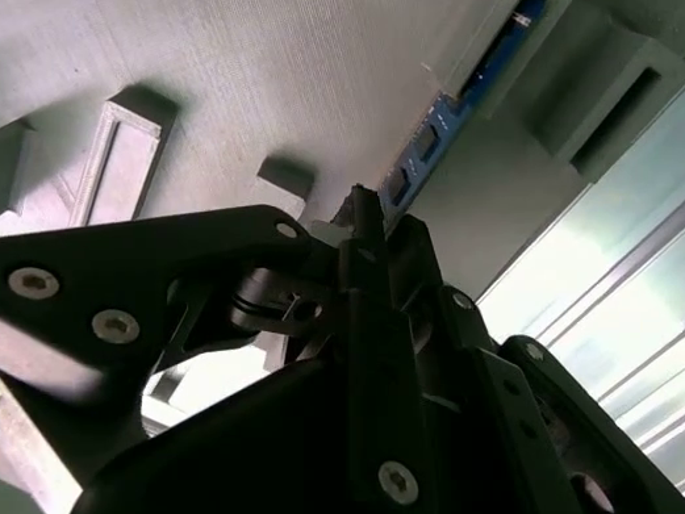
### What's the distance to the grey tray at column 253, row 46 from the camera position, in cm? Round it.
15

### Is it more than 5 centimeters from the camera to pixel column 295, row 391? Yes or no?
Yes.

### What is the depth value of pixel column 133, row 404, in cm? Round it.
7

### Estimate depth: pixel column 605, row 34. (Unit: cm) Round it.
14

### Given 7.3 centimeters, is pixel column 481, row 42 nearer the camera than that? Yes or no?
No.

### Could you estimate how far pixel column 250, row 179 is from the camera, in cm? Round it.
17

